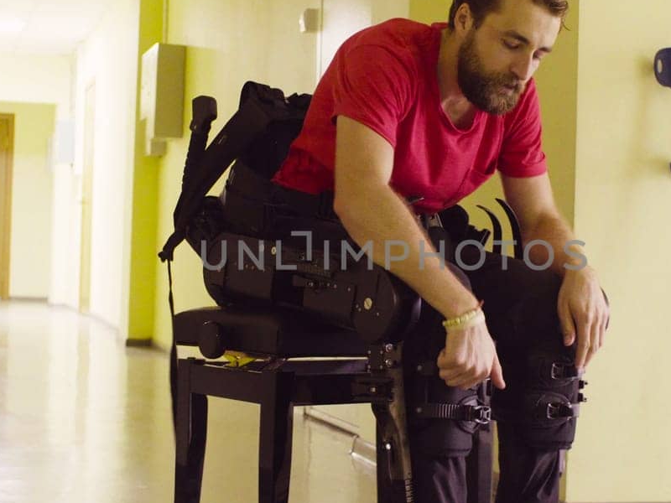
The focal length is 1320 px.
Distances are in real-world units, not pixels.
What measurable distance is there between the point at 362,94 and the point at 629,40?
1.06 m

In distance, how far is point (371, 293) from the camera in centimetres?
193

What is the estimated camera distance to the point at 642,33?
286cm

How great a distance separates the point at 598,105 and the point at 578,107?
51 mm

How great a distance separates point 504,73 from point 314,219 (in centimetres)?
41

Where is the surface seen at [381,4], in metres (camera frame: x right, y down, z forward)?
(0.13, -0.71, 3.79)

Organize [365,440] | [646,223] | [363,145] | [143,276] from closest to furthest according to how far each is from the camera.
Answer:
[363,145]
[646,223]
[365,440]
[143,276]

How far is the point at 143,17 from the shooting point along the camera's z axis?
834 cm

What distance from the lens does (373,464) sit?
3606 millimetres

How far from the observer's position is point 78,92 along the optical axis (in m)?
12.4

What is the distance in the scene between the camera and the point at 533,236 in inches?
88.8

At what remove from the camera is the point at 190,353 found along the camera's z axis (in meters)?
6.66

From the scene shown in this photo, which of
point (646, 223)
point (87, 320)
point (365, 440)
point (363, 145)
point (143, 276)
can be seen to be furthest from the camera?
point (87, 320)

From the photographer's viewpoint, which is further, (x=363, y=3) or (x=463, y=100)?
(x=363, y=3)

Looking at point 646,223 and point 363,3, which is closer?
point 646,223

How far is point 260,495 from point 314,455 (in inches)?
68.4

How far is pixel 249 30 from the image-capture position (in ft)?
19.2

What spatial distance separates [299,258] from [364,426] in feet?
5.79

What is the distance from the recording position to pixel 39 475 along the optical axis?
3.27m

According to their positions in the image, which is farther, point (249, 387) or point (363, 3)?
point (363, 3)

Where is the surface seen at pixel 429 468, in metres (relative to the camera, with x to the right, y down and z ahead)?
(0.14, 0.32, 1.94)

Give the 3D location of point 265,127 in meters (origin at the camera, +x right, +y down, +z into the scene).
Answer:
(-0.12, -0.21, 2.24)
